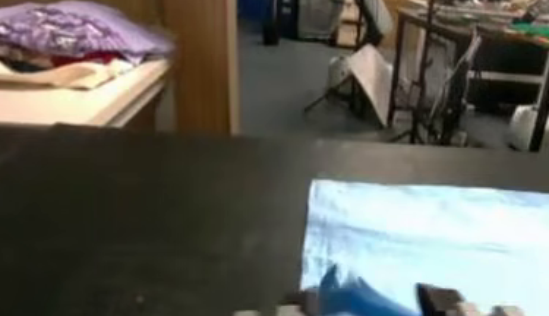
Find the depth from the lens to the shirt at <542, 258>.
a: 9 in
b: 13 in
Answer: b
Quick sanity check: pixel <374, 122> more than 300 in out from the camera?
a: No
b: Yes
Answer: a
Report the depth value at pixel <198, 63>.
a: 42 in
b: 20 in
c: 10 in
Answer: a
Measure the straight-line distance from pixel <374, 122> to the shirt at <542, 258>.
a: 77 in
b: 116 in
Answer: b
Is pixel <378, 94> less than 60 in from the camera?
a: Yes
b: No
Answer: b
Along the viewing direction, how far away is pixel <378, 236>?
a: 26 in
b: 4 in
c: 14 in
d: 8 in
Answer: c
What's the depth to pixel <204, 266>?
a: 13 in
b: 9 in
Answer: a
